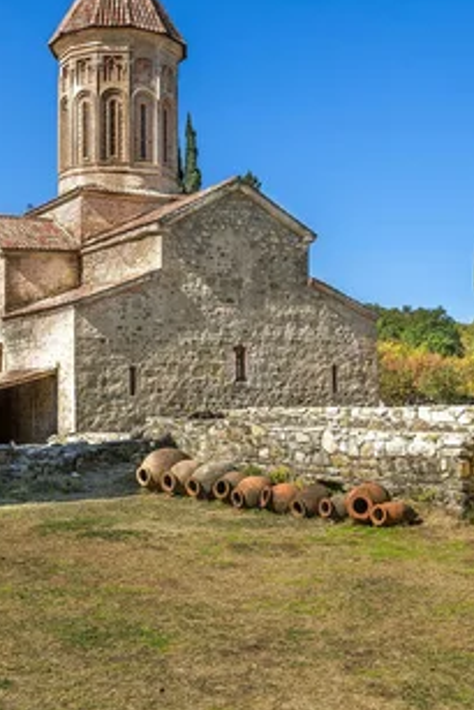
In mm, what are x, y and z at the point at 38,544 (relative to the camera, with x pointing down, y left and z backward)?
(1865, 1984, -9886)

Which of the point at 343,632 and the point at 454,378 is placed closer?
the point at 343,632

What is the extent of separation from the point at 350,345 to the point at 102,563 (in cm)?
1698

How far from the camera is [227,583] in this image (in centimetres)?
784

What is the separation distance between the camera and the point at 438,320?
55366mm

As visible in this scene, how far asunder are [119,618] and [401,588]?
218cm

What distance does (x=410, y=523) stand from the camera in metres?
10.4

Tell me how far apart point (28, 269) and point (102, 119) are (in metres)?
4.80

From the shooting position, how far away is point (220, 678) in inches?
210

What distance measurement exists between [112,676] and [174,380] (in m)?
17.1

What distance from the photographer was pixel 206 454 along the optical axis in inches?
616

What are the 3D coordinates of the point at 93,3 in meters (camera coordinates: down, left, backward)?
(-9.96, 4.08, -26.26)

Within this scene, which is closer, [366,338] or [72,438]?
[72,438]

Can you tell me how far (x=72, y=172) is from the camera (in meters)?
26.2

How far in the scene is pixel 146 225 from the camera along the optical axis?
22.4 metres

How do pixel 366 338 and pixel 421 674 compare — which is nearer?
pixel 421 674

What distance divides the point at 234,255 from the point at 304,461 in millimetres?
11209

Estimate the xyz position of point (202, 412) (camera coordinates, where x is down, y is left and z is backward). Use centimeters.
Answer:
(133, 82, -2297)

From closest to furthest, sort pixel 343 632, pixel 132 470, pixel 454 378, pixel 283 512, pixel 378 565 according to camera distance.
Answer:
1. pixel 343 632
2. pixel 378 565
3. pixel 283 512
4. pixel 132 470
5. pixel 454 378

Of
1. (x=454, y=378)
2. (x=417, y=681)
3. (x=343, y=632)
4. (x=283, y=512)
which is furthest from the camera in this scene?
(x=454, y=378)

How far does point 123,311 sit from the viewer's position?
2162cm

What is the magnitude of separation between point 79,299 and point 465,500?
40.4ft

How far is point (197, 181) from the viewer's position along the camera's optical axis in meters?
40.6
